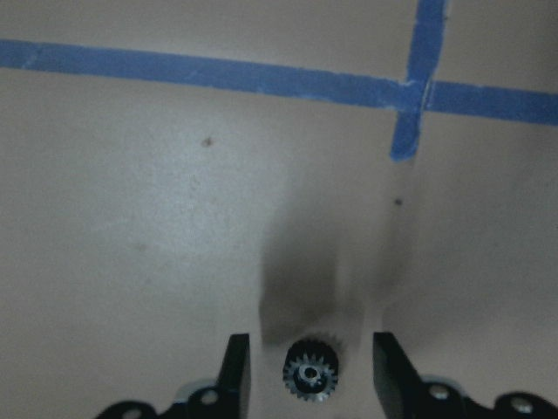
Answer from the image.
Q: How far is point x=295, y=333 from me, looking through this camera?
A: Roughly 16.6 cm
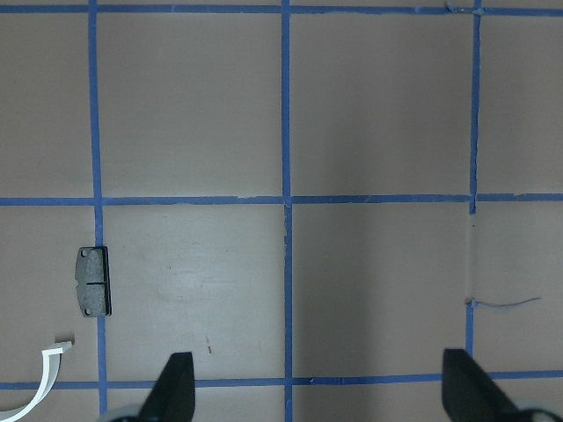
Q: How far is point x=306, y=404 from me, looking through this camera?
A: Roughly 54.0 cm
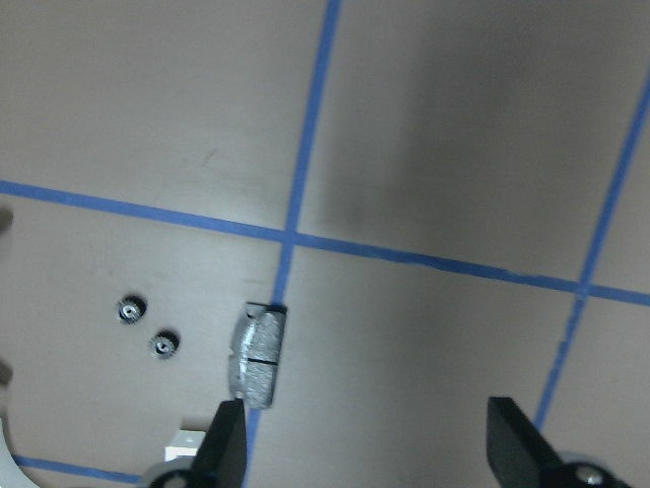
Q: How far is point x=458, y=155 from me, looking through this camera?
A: Roughly 35.5 cm
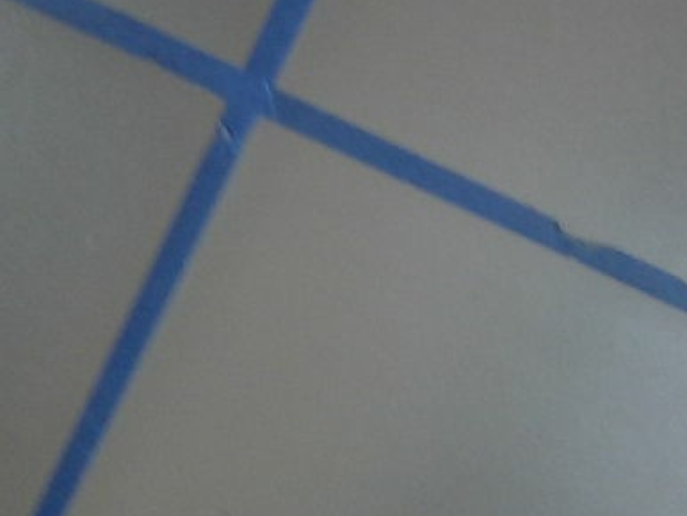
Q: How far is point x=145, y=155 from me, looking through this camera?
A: Roughly 25.8 cm
